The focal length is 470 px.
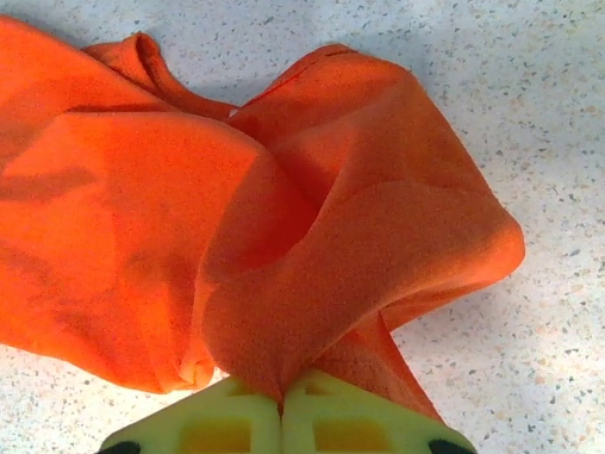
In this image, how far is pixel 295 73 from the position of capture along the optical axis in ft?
0.91

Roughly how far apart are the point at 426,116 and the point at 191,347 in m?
0.17

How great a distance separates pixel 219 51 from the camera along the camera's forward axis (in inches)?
12.22

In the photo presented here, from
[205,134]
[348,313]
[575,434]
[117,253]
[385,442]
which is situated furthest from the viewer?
[117,253]

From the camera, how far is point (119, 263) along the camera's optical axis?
0.29 meters

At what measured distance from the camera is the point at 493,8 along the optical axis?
0.849ft

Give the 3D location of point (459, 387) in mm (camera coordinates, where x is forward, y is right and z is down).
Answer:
(239, 78, 81)

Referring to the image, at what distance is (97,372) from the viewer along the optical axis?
0.28 meters

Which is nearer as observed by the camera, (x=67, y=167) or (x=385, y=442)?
(x=385, y=442)

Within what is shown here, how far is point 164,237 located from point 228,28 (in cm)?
14.9

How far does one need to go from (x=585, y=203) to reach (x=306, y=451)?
0.22 m

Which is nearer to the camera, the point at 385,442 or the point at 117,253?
the point at 385,442

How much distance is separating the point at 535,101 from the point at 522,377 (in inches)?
5.47

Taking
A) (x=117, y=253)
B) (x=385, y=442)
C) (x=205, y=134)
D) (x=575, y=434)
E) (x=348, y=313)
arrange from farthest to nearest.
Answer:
(x=117, y=253), (x=205, y=134), (x=575, y=434), (x=348, y=313), (x=385, y=442)

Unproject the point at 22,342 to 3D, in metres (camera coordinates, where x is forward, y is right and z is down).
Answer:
(0.308, -0.192, 0.079)

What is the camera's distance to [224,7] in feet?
1.03

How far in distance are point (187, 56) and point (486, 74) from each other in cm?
19.4

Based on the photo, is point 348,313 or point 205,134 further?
point 205,134

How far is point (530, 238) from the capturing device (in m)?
0.24

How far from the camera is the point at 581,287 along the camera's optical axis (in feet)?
0.75

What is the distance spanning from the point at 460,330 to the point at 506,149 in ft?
0.32

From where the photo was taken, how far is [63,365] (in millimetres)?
315

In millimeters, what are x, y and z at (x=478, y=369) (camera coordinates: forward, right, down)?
(238, 87, 71)
